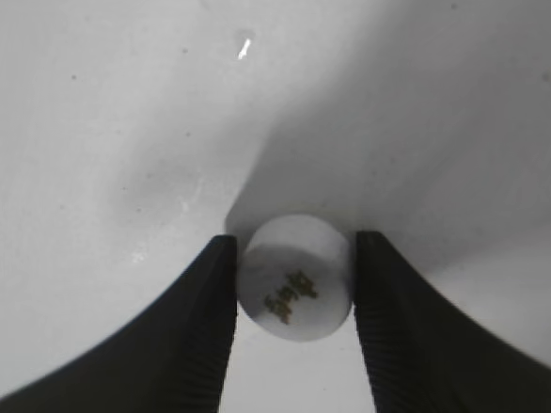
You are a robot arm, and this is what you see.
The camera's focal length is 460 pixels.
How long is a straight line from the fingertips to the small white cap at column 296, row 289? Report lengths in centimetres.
1.5 centimetres.
